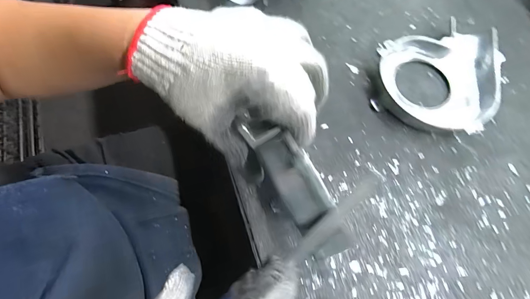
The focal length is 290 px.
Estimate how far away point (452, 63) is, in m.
0.391
